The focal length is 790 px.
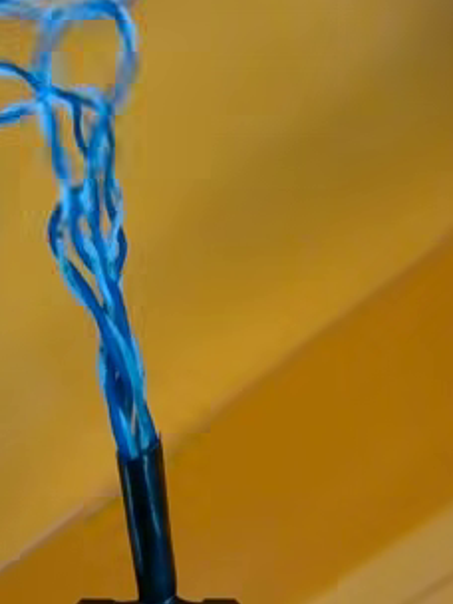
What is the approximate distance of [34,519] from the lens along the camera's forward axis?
0.710 ft

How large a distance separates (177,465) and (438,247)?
0.09m

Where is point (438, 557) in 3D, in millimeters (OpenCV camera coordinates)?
(41, 49, 159)

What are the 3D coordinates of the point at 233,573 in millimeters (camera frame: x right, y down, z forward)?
(1, 59, 175)

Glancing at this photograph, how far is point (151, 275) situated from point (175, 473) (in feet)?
0.18

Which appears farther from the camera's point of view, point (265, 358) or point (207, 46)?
point (265, 358)

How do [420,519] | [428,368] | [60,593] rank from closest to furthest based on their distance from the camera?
[420,519]
[428,368]
[60,593]

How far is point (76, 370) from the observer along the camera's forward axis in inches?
7.79

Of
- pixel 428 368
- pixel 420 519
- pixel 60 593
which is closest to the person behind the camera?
pixel 420 519

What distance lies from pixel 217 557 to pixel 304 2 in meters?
0.12

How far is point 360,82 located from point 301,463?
0.09 meters

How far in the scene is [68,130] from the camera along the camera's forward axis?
6.67 inches

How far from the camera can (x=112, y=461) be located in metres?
0.21

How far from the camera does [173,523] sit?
19.7cm

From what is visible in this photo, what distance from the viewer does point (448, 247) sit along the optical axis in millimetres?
202

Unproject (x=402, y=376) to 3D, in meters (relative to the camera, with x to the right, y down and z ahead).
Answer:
(0.040, 0.017, 0.184)

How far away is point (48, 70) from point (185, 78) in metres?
0.03

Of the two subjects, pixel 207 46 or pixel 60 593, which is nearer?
pixel 207 46

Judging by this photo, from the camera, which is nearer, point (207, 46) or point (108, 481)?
point (207, 46)

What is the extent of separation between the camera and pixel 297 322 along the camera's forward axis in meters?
0.20

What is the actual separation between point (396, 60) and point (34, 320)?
10.5 centimetres

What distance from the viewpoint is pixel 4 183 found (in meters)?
0.17

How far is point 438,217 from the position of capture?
200 millimetres
